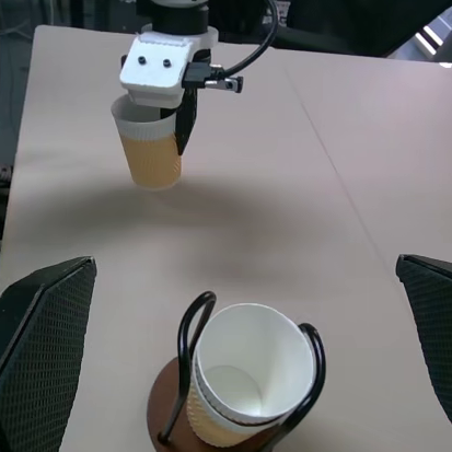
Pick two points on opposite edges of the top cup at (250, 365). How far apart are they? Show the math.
Actual size ≈ 7.2 cm
Endpoints: (211, 405), (293, 323)
Size in the image = √((293 - 211)² + (405 - 323)²) = 116 px
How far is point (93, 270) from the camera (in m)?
0.100
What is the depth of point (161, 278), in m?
0.406
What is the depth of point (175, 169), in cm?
44.4
